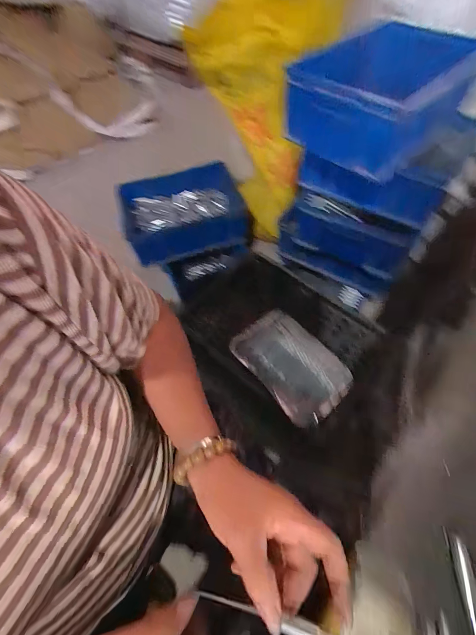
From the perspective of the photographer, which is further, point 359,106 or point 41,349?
point 359,106

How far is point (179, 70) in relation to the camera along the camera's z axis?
2058 millimetres

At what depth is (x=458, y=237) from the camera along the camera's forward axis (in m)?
0.921

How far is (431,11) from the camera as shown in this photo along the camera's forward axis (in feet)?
2.581

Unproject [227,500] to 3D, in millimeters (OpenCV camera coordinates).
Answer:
(-9, 158, 249)

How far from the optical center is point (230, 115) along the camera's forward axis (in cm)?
92.7

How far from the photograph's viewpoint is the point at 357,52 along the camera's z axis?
0.574m

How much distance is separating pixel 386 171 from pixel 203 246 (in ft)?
1.978

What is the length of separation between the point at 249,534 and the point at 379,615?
12.8 centimetres

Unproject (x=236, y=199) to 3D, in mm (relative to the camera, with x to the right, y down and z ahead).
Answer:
(-5, -469, 1138)

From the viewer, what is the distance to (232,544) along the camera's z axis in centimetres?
23.3

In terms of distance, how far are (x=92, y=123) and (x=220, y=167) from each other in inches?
48.09

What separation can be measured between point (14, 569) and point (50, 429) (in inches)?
4.03

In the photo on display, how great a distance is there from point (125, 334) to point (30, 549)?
0.179m

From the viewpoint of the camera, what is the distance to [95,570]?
300mm

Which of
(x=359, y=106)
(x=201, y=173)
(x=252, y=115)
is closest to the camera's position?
(x=359, y=106)

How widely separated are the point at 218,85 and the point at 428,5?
593mm

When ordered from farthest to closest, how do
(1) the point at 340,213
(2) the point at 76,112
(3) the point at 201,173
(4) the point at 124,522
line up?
(2) the point at 76,112
(3) the point at 201,173
(1) the point at 340,213
(4) the point at 124,522

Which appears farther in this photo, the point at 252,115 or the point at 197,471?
the point at 252,115

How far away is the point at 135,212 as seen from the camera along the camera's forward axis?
1.080m

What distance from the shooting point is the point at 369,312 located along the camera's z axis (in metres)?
0.959

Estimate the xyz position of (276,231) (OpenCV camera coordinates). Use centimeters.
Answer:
(14.5, -31.6, 105.7)

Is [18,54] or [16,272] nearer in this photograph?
[16,272]
